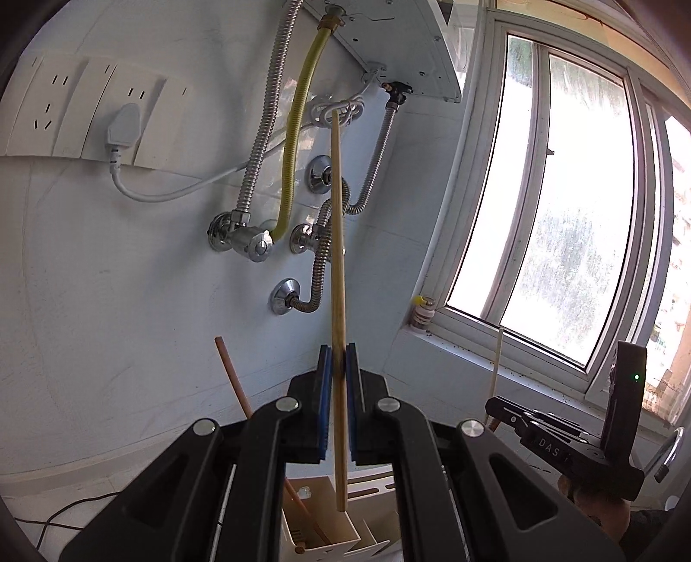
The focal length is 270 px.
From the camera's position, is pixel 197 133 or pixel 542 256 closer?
pixel 197 133

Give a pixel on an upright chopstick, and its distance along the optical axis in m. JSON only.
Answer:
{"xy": [337, 260], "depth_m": 0.128}

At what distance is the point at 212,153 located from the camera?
0.753ft

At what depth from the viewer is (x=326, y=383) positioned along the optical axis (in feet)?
0.295

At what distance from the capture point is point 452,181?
51.5cm

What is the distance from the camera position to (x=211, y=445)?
56 millimetres

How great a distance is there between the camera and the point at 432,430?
65mm

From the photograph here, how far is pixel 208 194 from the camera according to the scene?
0.823ft

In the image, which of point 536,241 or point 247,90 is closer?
point 247,90

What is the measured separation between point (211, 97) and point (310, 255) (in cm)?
30.4

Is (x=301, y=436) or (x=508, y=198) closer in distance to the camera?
(x=301, y=436)

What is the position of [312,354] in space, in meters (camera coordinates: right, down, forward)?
(-0.069, 0.149, 0.604)

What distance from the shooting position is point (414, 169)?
1.718ft

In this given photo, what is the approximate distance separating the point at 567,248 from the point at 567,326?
0.191 meters

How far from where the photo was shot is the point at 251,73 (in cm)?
21.1

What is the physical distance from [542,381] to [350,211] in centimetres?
55.9

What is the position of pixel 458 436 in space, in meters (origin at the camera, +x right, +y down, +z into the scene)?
(0.033, 0.041, 0.061)

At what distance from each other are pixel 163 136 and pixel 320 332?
1.640 feet
